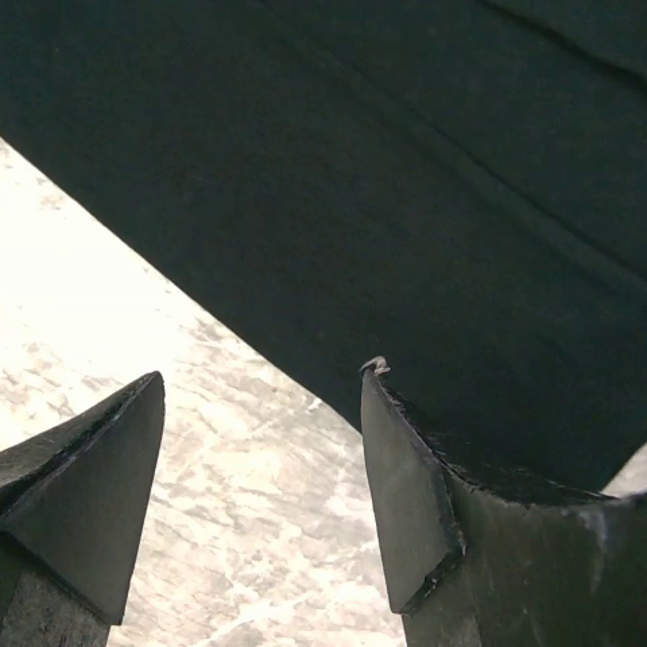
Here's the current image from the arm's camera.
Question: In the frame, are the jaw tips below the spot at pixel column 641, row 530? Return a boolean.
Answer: False

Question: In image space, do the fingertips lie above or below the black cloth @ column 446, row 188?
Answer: Below

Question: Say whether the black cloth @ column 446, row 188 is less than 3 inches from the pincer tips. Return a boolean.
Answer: False

